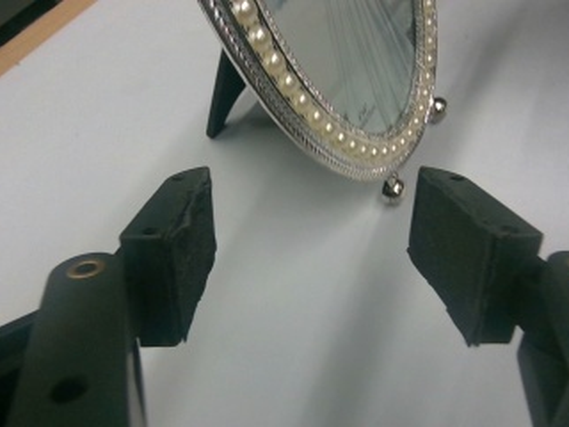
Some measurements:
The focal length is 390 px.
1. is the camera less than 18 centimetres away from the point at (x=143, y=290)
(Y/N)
Y
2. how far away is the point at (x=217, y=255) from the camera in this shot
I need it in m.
Maybe 0.183 metres.
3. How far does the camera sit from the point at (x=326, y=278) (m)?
About 0.165 metres from the camera.
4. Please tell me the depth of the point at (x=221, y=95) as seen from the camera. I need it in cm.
Depth: 21.3 centimetres.
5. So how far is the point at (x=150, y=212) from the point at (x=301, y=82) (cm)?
Approximately 7.2 centimetres.
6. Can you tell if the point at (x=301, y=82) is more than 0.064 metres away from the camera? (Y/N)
Y
